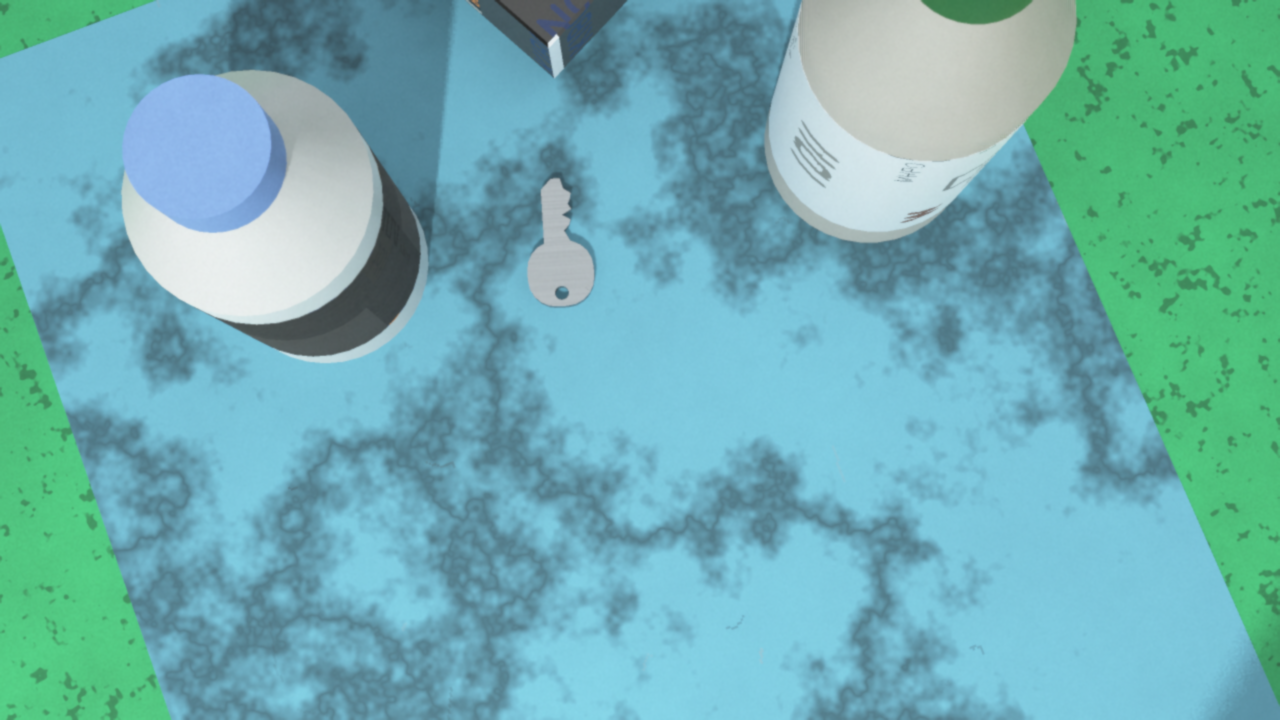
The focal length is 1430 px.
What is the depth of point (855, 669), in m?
0.40
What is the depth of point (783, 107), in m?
0.36
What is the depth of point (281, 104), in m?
0.31
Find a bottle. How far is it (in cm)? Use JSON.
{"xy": [271, 214], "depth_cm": 30.4}
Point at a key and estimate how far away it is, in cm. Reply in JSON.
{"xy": [559, 255], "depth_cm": 40.8}
